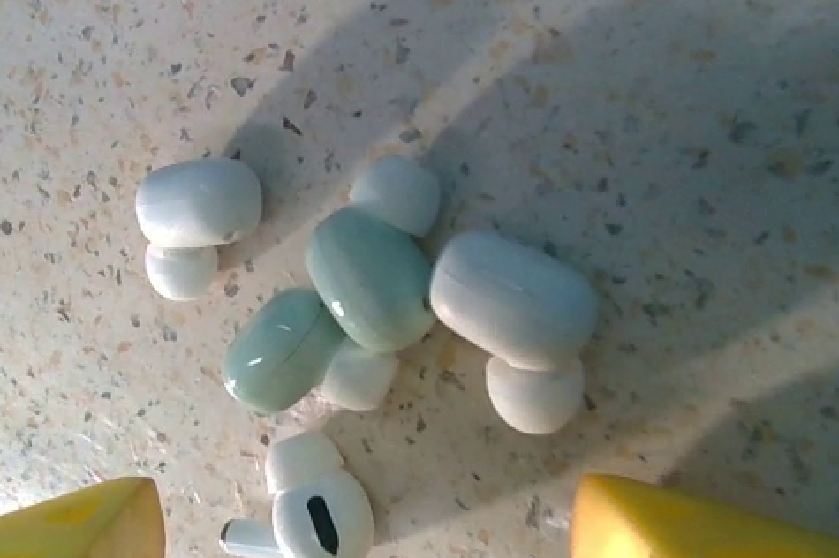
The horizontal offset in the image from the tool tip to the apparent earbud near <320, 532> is 0.7 centimeters left.
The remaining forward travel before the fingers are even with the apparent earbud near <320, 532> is 0.5 centimeters.
